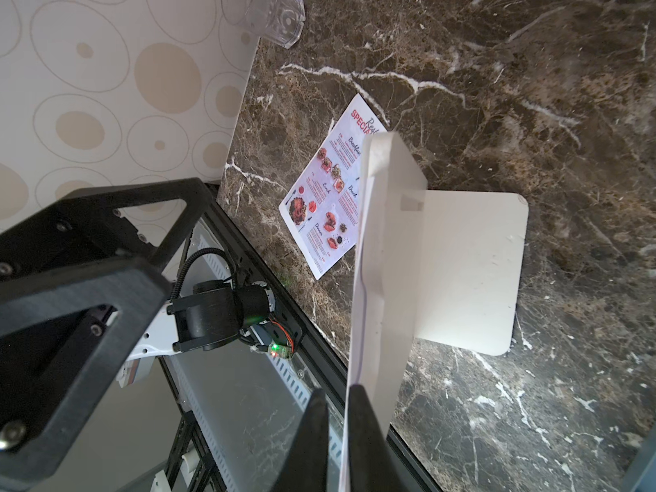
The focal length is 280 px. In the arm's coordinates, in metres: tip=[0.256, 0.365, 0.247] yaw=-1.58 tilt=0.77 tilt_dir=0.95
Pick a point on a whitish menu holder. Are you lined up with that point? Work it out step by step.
Whitish menu holder: pixel (441, 243)
Spot straight below the gripper: (481, 290)
Gap right in the picture ≈ -0.039 m
Gap up in the picture ≈ 0.042 m
Picture right, in the arm's axes = (cos(yaw), sin(yaw)) = (cos(-1.58), sin(-1.58)) = (-0.009, -1.000)
Picture up, in the arm's axes = (-sin(yaw), cos(yaw)) = (1.000, -0.009)
Move = gap right * picture right + gap up * picture up = -0.039 * (-0.009, -1.000) + 0.042 * (1.000, -0.009) = (0.042, 0.039) m
Target = tip + move = (0.256, 0.365) + (0.042, 0.039) = (0.298, 0.404) m
Distance to move = sqrt(0.042^2 + 0.039^2) = 0.057 m
Lined up (within 0.02 m)? 0.057 >= 0.02, so no
